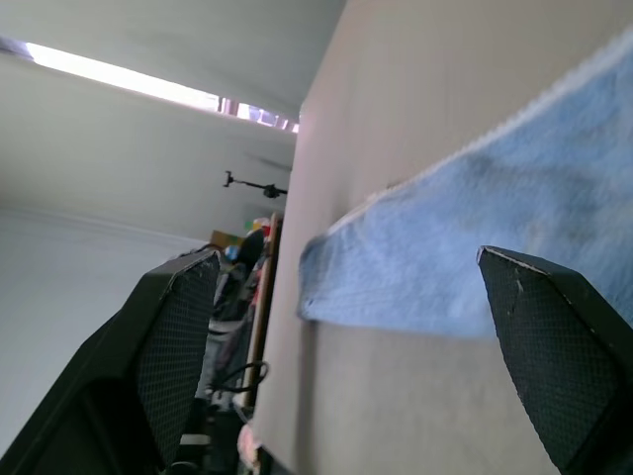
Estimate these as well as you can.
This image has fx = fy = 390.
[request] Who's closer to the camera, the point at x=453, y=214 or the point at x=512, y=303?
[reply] The point at x=512, y=303
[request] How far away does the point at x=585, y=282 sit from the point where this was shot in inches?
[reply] 2.9 inches
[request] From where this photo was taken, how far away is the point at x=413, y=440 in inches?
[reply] 8.8 inches
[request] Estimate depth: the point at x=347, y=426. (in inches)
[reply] 12.5 inches
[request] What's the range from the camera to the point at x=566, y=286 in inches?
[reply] 2.8 inches
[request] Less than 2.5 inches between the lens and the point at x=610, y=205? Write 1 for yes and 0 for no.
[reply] 0
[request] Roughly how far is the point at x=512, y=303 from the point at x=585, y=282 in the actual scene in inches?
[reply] 0.6 inches
